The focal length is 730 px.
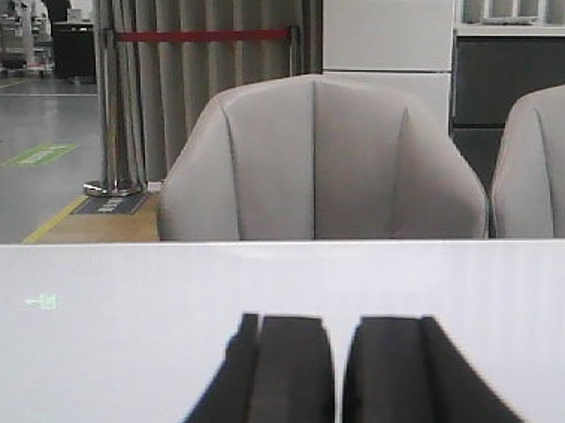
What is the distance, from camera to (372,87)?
1.188 meters

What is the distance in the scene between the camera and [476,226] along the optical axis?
1.059 meters

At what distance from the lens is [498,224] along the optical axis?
1064mm

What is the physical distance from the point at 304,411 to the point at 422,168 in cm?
103.8

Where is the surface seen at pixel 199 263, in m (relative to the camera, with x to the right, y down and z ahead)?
(-0.088, 0.056, 0.799)

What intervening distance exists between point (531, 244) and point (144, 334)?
469mm

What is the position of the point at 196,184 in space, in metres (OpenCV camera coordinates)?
(-0.123, -0.039, 1.070)

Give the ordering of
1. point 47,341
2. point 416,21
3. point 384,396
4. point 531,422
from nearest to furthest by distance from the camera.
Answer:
point 384,396 < point 531,422 < point 47,341 < point 416,21

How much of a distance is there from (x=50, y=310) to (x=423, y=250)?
0.403 meters

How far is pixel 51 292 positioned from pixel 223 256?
0.605ft

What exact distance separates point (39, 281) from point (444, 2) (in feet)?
8.688

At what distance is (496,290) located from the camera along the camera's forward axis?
72.2 centimetres

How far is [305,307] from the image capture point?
0.691 meters

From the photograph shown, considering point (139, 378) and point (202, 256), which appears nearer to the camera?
point (139, 378)

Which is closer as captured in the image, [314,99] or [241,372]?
[241,372]

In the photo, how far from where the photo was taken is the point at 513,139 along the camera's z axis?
1130mm

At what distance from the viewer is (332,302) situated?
2.289 feet

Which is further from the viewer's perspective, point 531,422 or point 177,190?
point 177,190

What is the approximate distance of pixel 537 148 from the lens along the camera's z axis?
1129 millimetres

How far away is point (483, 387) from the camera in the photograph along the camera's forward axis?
9.2 centimetres

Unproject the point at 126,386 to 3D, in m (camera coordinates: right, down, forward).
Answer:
(-0.115, 0.129, 0.560)

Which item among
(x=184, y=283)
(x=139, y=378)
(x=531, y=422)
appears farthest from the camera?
(x=184, y=283)

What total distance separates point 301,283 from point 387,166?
0.440 m
